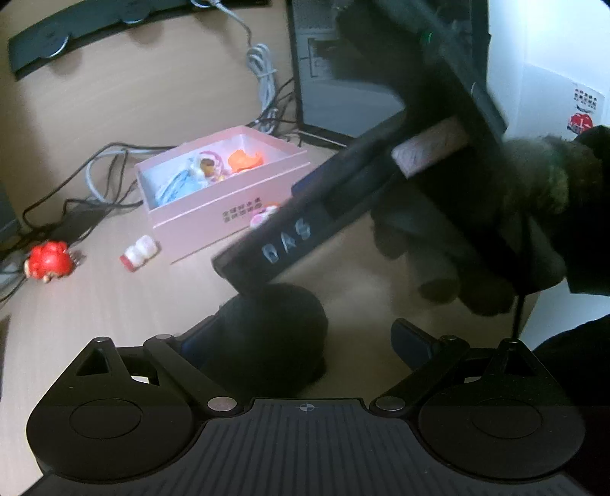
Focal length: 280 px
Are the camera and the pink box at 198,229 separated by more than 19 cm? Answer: Yes.
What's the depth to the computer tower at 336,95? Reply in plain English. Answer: Depth: 40.0 cm.
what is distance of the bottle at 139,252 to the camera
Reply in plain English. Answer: Approximately 27.2 cm.
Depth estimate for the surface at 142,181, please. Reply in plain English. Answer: I'd estimate 33.1 cm.
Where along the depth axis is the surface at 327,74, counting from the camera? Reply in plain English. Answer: 39.4 cm, roughly.
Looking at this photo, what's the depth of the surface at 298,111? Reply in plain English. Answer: About 48.3 cm from the camera.
